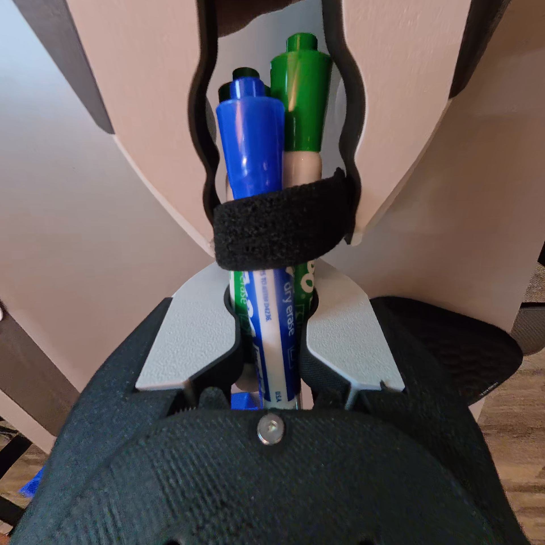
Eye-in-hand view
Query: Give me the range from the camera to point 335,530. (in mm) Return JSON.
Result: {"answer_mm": 38}
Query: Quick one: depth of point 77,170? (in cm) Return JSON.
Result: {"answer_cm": 19.2}
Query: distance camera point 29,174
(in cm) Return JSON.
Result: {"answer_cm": 19.7}
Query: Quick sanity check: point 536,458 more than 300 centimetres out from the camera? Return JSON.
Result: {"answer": false}
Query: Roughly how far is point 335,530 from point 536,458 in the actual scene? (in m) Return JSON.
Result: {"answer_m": 2.721}
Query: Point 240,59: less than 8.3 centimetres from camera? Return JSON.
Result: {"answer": false}
